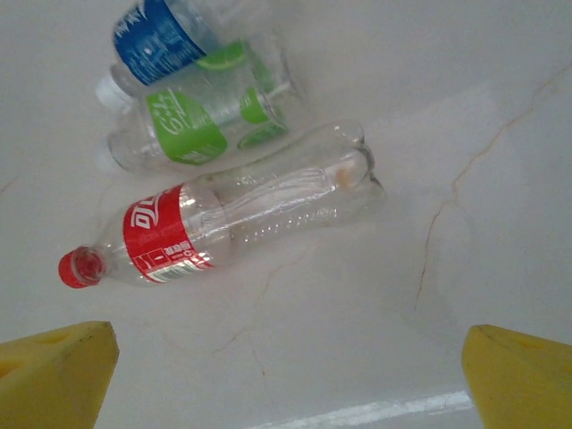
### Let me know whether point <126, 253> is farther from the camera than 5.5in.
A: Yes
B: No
A

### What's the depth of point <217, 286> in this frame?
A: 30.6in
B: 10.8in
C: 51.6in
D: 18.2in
B

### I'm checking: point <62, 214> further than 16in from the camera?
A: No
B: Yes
A

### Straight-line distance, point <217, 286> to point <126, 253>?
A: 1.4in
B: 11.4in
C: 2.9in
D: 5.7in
C

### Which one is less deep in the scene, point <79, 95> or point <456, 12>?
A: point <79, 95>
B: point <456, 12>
B

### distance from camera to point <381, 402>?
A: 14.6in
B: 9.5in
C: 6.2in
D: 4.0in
B

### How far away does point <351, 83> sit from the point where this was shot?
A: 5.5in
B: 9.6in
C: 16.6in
B

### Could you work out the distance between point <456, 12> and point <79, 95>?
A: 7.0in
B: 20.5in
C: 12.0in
C

